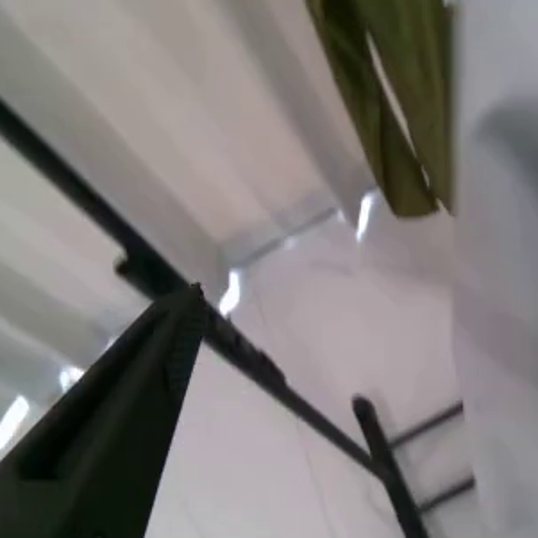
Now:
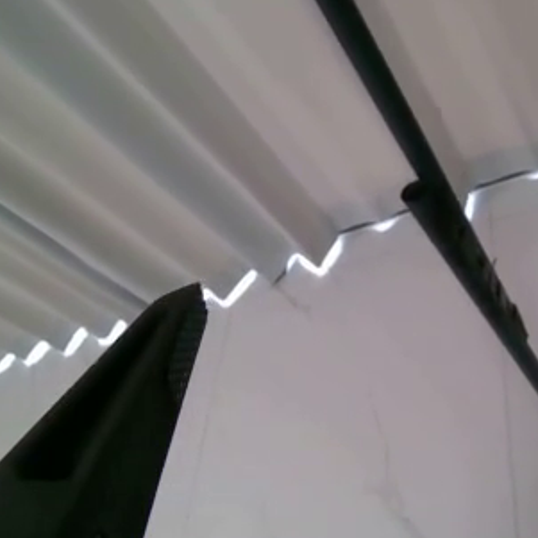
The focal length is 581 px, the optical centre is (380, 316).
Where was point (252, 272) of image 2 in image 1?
[21, 399]
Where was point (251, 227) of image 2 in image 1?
[6, 353]
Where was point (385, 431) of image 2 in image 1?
[197, 519]
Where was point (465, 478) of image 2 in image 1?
[285, 536]
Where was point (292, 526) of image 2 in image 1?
out of view
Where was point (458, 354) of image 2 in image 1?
[252, 422]
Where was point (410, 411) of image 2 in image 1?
[218, 491]
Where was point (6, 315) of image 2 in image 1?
out of view
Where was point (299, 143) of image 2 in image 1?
[42, 257]
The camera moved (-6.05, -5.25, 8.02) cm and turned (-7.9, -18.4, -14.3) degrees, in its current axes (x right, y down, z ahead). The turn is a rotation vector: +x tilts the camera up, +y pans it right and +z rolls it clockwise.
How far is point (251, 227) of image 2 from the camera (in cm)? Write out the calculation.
Same point in image 1: (6, 353)
Lens distortion: too large to triangulate
Depth by eye ~ 150.5 cm
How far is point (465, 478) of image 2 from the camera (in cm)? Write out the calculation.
Same point in image 1: (285, 536)
Lens distortion: small
Corrected for the turn = (285, 536) rotated by (7.9, 18.4, 14.3) degrees = (432, 441)
Parallax in y = 441 - 478 = -37 px
Pixels from centre = 441 - 316 = 125 px
Depth = (focal length * move down - pixels from centre * move ahead) / parallax = (581 * (-5.25) - 125 * 8.02) / (-37) = (-3050.25 - 1002.5) / (-37) = -4052.75 / (-37) = 109.5 cm
